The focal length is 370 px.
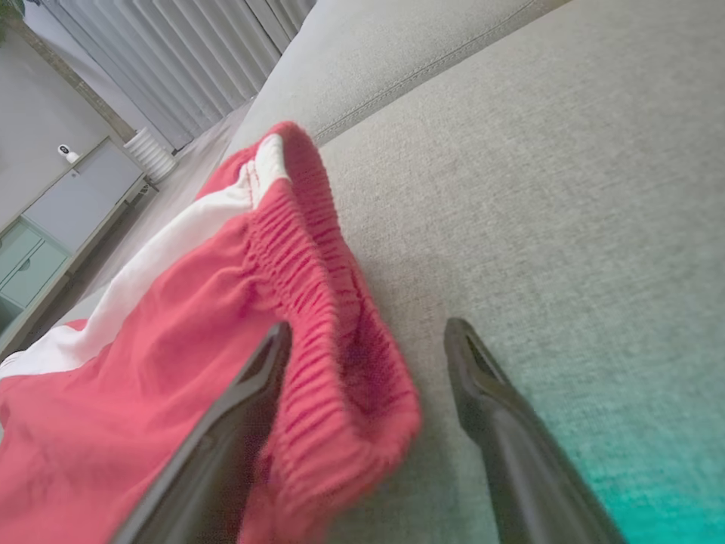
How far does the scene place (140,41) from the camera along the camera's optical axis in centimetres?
328.8

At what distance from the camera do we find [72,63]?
10.223 ft

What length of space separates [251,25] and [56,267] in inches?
96.34

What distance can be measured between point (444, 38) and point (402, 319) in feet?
1.446

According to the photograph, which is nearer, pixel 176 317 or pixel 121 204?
pixel 176 317

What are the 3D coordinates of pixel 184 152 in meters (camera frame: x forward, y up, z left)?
(3.505, 1.094, 1.630)

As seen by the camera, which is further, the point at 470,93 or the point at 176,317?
the point at 470,93

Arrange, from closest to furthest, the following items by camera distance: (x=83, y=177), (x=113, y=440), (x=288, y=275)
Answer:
(x=288, y=275) → (x=113, y=440) → (x=83, y=177)

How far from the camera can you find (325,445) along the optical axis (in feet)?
0.236

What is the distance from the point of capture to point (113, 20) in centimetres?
318.4

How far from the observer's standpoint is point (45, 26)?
3042 millimetres

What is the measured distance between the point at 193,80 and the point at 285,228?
4.077 meters

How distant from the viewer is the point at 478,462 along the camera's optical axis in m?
0.081

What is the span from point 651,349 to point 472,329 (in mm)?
38

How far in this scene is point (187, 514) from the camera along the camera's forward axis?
5.6cm

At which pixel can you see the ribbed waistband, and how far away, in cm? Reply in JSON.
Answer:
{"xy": [328, 302], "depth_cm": 9.2}

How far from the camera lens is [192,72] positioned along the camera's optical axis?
11.296 feet

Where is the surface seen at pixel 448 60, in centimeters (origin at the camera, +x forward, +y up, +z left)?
(44.2, 24.1, -9.8)
